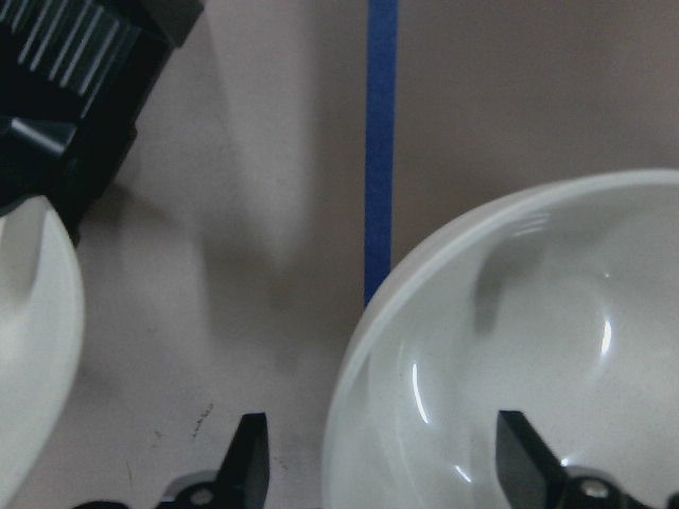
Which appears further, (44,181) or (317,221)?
(317,221)

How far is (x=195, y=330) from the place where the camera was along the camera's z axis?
7.23 inches

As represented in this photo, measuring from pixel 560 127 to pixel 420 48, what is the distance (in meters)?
0.058

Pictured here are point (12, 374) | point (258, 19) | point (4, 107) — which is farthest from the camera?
point (258, 19)

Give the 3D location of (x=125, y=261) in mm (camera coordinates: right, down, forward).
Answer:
(-77, 2, 175)

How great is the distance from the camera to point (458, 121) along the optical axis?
0.172 meters

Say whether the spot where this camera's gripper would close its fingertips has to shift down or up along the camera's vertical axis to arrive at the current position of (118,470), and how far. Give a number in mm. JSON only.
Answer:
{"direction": "down", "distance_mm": 28}

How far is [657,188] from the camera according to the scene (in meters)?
0.121

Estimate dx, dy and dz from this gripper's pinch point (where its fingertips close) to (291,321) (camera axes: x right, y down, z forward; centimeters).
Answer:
(-3.2, -3.3, 2.6)

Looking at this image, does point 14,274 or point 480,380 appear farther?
point 480,380

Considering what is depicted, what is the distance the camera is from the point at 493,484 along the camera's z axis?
0.637 ft

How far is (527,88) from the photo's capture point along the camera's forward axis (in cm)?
17.1

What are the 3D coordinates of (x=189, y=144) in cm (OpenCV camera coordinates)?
(-5.2, -3.8, 16.6)

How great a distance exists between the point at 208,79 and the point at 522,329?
14.8cm

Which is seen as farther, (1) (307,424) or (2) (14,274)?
(1) (307,424)

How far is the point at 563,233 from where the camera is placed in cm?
18.6

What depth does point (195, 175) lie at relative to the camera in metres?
0.169

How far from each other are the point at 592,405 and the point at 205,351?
16.0 centimetres

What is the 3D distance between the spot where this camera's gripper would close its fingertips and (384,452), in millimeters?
15

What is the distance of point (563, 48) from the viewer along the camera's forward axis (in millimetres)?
169

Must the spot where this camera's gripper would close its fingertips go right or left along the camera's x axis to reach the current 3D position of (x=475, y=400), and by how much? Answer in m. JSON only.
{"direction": "right", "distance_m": 0.042}

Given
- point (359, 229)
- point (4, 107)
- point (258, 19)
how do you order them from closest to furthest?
point (4, 107), point (258, 19), point (359, 229)

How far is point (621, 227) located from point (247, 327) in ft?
0.460

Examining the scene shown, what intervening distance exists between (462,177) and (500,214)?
2.83 inches

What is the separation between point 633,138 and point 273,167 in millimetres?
131

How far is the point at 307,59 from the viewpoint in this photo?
163 mm

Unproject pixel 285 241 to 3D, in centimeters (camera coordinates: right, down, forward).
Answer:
(-2.0, -0.6, 17.8)
